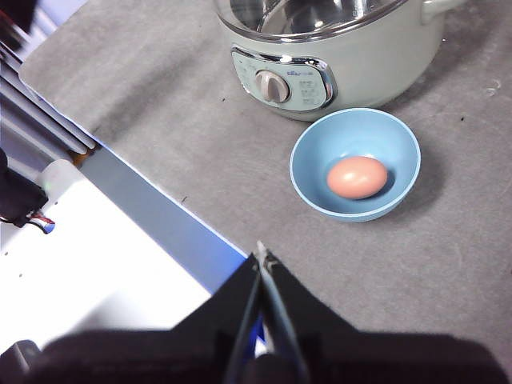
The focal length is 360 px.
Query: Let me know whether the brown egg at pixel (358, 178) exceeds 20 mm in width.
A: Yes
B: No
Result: A: Yes
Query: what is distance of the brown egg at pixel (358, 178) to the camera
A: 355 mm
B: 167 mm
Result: A: 355 mm
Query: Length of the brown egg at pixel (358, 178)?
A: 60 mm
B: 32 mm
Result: A: 60 mm
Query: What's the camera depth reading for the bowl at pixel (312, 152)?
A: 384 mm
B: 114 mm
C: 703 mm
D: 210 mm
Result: A: 384 mm
